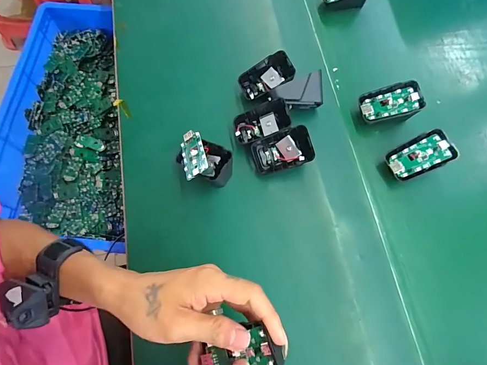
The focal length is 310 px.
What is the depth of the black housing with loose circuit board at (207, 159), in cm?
37.3
